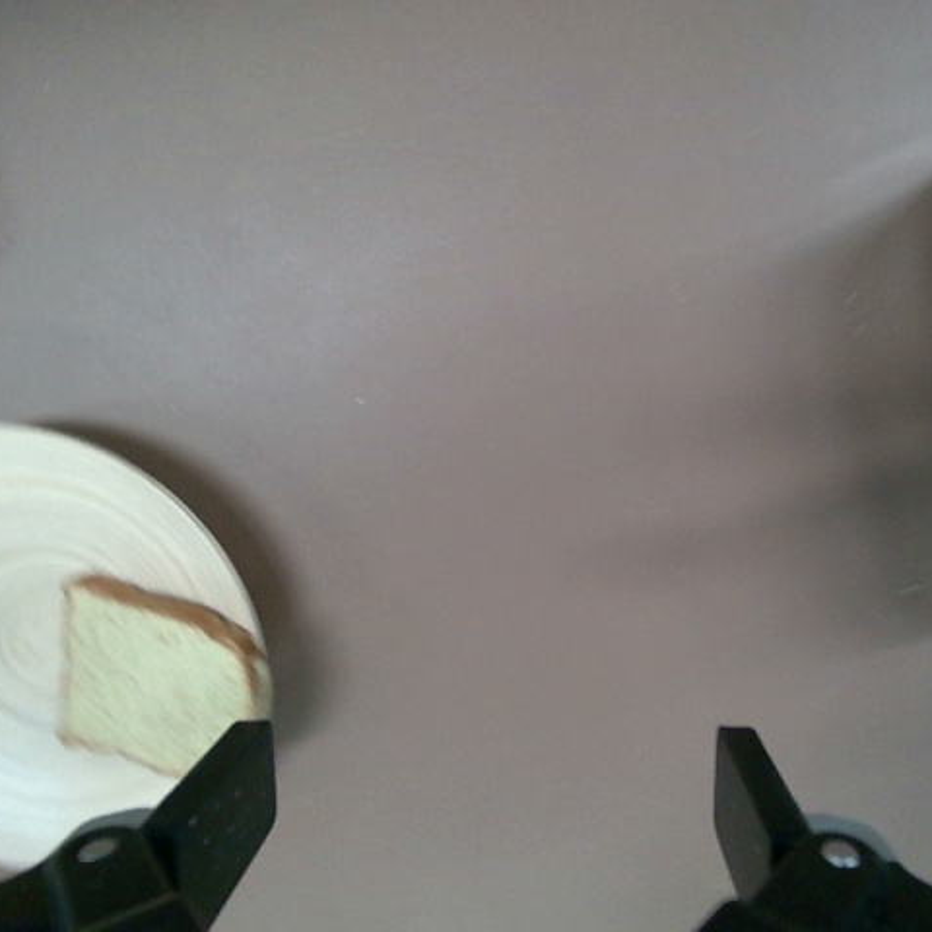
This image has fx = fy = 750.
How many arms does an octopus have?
An octopus has eight arms.
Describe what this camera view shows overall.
A slice of bread with a brown crust sits on a round, pale plate at the left edge of the view. The rest of the scene is mostly a plain grey-brown surface with some soft shadows on the right. Two dark gripper fingers reach in from the bottom corners.
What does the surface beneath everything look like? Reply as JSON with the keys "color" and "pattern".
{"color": "grey-brown", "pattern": "plain"}
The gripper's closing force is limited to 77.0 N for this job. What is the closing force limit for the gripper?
The gripper's closing force limit is 77.0 N.
How far does the hand have to reach forward to get level with the bread at column 160, row 668?
about 30.2 centimeters
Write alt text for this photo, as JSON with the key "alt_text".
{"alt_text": "A slice of bread on a round pale plate, seen from above between two dark gripper fingers"}
